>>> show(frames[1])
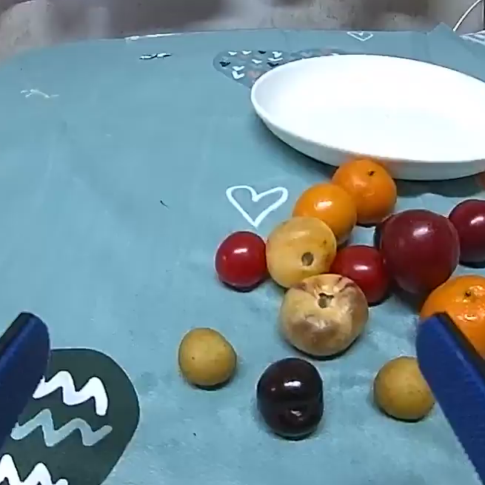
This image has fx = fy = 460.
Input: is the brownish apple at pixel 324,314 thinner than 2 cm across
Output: no
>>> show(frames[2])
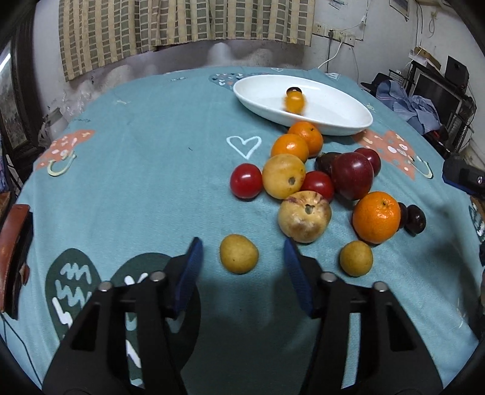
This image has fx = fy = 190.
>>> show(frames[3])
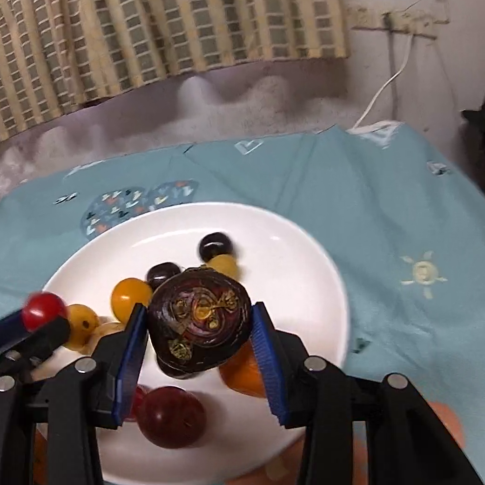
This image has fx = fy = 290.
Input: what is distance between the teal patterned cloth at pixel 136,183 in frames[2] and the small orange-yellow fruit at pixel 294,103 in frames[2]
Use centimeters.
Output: 25.0
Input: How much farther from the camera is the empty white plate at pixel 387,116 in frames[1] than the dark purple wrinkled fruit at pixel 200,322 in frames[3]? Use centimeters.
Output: 31.8
